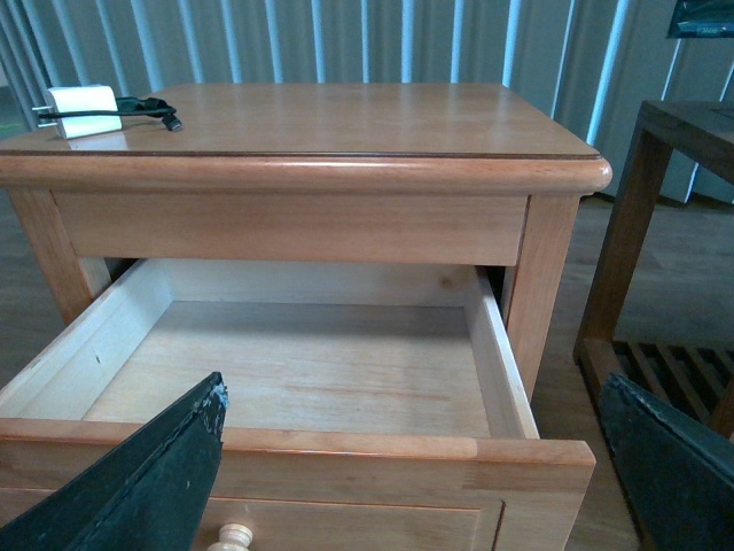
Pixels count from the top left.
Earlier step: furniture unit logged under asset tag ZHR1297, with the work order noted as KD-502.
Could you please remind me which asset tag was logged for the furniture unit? ZHR1297
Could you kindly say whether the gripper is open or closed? The gripper is open.
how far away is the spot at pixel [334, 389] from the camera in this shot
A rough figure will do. 40 centimeters.
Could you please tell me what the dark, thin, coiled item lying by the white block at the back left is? A black cable
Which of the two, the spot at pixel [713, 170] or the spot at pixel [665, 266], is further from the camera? The spot at pixel [665, 266].
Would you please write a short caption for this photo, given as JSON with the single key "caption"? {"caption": "A wooden table with an empty drawer pulled out, seen between two dark gripper fingers"}
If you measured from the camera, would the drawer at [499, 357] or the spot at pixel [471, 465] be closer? The spot at pixel [471, 465].
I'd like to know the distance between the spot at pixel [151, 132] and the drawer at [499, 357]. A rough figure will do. 34 centimeters.
